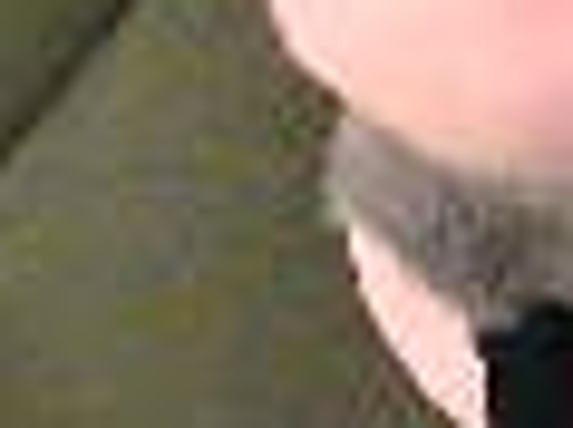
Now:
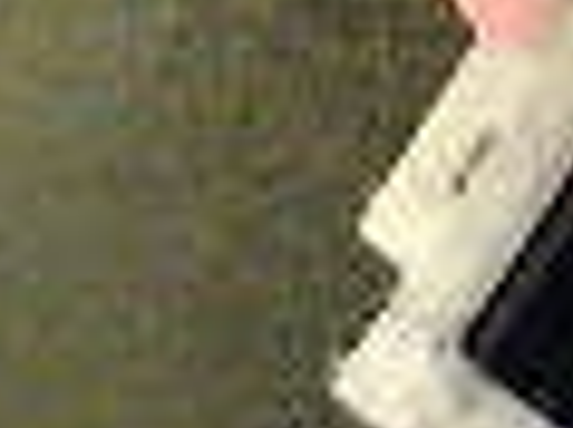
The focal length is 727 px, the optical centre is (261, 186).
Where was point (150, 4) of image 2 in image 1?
[163, 168]
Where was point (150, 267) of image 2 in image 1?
[165, 349]
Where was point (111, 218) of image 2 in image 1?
[134, 316]
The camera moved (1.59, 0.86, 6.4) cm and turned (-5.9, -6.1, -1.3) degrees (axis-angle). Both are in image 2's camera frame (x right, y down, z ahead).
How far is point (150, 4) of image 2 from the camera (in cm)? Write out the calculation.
Match in image 1: (163, 168)
Lens distortion: small
With the camera's turn undone = (163, 168) rotated by (5.9, 6.1, 1.3) degrees = (242, 92)
Shift in x = 242 - 150 = 92 px
Pixels from centre = 242 - 261 = -19 px
Depth = (focal length * move right - pixels from centre * move ahead) / shift = (727 * 1.59 - (-19) * 6.4) / 92 = (1155.93 - (-121.6)) / 92 = 1277.53 / 92 = 13.9 cm
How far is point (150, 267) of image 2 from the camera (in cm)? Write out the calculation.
Match in image 1: (165, 349)
Lens distortion: small
With the camera's turn undone = (165, 349) rotated by (5.9, 6.1, 1.3) degrees = (241, 270)
Shift in x = 241 - 150 = 91 px
Pixels from centre = 241 - 261 = -20 px
Depth = (focal length * move right - pixels from centre * move ahead) / shift = (727 * 1.59 - (-20) * 6.4) / 91 = (1155.93 - (-128)) / 91 = 1283.93 / 91 = 14.1 cm
